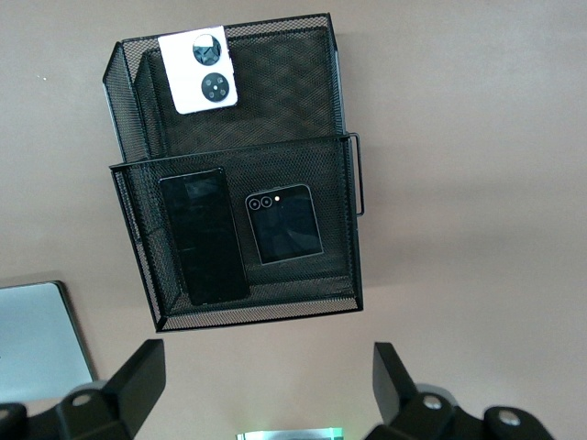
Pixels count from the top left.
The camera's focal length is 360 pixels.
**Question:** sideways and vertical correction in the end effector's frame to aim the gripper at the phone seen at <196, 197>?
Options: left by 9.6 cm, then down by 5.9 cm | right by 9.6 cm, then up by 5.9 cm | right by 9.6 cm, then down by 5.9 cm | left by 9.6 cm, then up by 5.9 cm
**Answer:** left by 9.6 cm, then up by 5.9 cm

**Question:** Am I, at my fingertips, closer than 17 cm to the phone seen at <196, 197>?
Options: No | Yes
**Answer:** No

